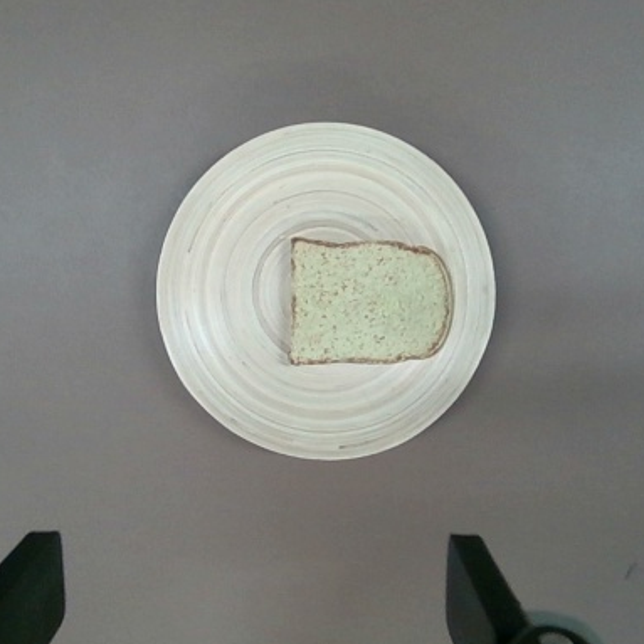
* **gripper translation to the bread at (x=370, y=301):** Right: 7.7 cm; up: 4.7 cm; forward: 43.1 cm.
